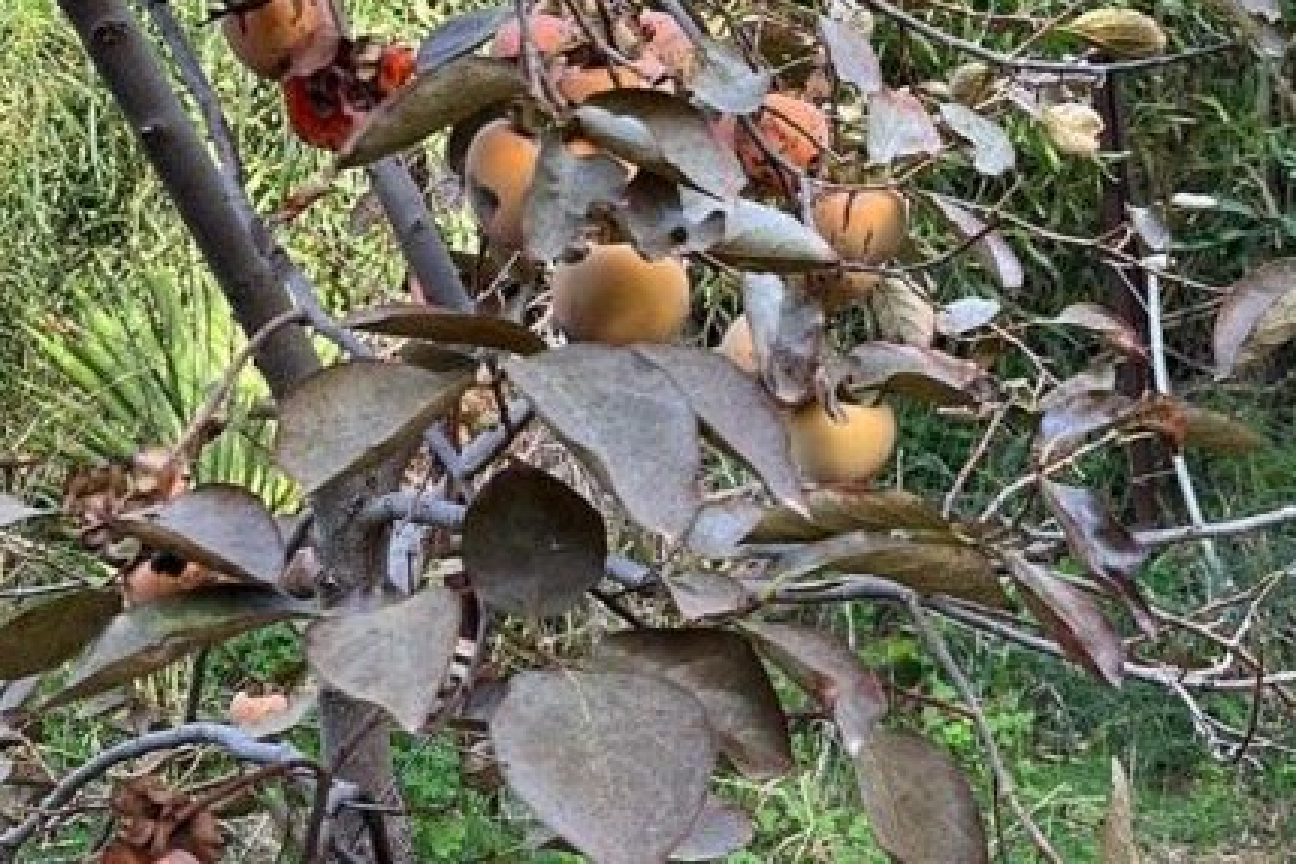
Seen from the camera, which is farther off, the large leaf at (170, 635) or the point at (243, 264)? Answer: The point at (243, 264), by depth.
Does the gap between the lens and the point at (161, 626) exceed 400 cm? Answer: nope
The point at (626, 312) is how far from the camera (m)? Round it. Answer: The depth is 1.80 m.
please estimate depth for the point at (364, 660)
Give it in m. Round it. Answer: That's 1.53 m.
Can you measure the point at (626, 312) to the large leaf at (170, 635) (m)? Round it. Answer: About 0.28 m.
